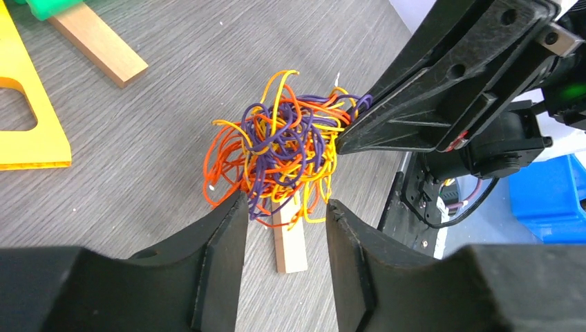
gap fingertips the small tan wooden block near (78, 22) (meters): 0.204
